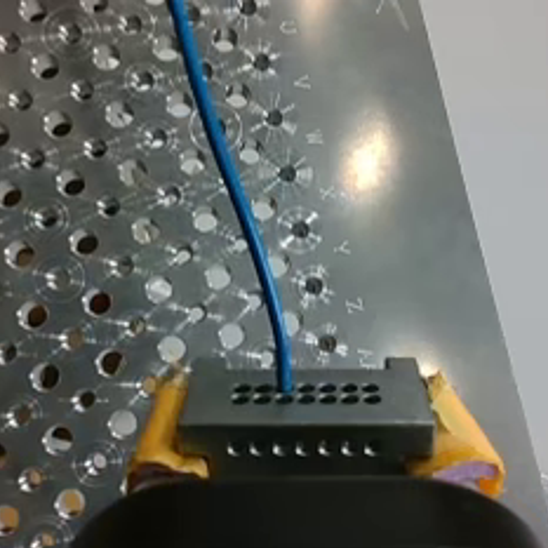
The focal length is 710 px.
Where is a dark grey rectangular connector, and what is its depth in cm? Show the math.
Location: (349, 426)
Endpoints: (182, 418), (431, 415)
Size in the image = sqrt((431 - 182)^2 + (418 - 415)^2) = 249 px
Actual size: about 4.1 cm
Depth = focal length * actual size / size in the image = 710 * 4.1 / 249 = 11.7 cm
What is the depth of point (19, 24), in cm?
23.5
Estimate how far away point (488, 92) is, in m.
0.263
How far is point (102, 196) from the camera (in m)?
0.232
